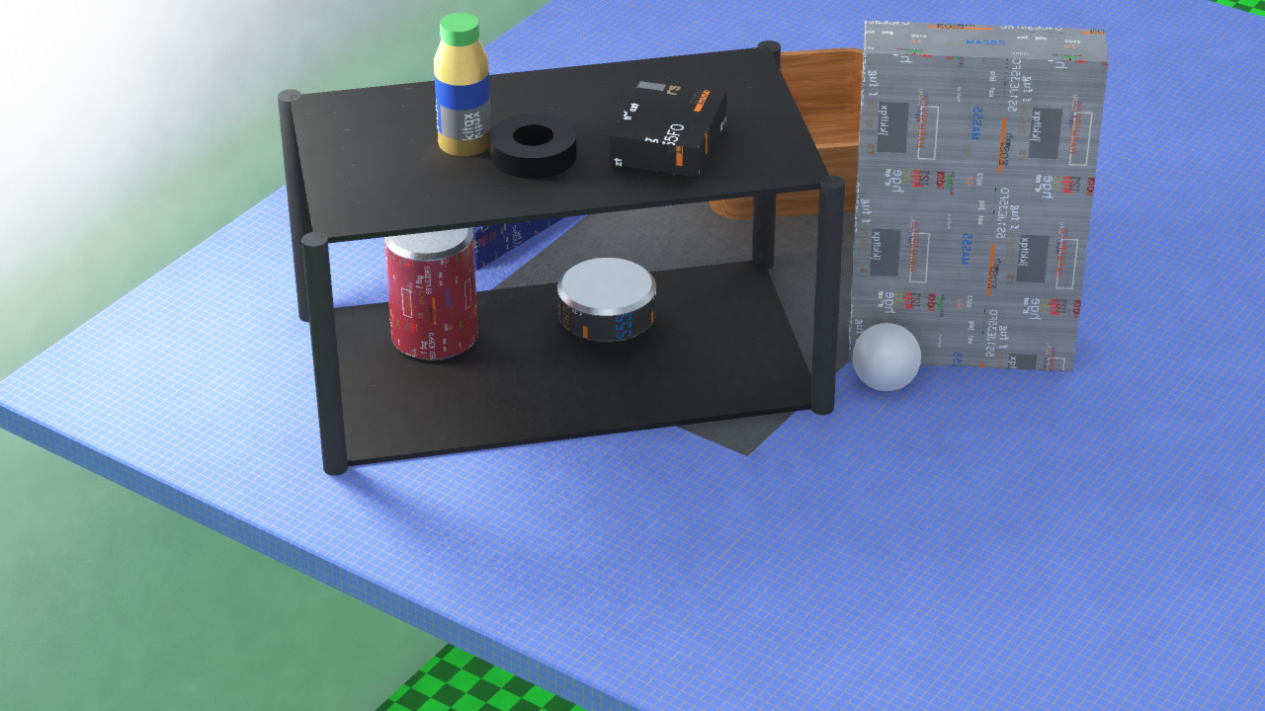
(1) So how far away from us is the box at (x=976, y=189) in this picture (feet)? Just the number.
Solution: 7.1
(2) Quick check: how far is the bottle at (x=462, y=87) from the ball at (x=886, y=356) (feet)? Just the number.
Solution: 1.4
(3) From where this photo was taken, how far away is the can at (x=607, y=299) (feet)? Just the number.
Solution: 7.4
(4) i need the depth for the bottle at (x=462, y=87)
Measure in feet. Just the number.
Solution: 6.8
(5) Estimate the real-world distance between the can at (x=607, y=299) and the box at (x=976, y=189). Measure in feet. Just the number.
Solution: 1.1
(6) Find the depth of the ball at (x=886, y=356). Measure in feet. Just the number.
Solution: 7.2
